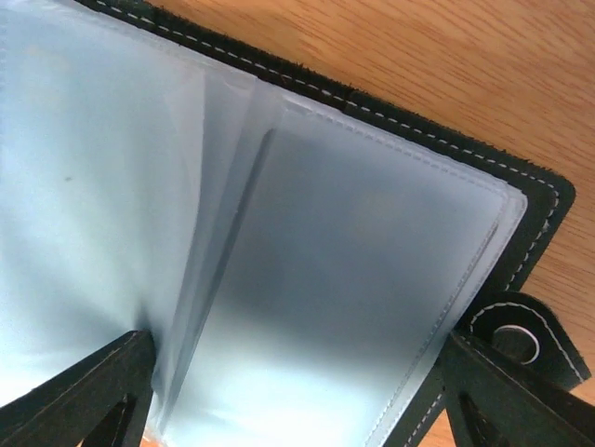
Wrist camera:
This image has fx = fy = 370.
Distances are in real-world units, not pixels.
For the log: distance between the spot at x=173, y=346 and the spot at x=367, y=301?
~5.1 cm.
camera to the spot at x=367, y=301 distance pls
~9.2 cm.
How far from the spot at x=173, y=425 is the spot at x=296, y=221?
~7.0 cm.
